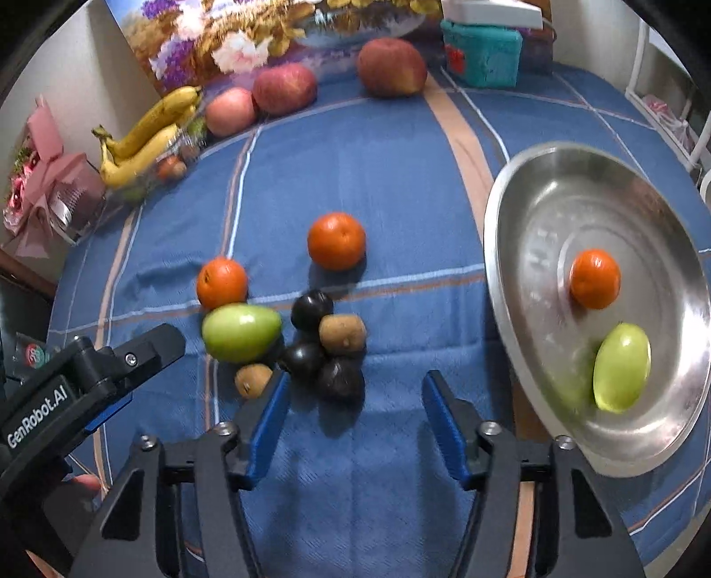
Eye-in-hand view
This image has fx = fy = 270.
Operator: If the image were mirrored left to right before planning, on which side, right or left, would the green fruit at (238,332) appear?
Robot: Right.
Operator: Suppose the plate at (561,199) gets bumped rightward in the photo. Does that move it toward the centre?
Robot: No.
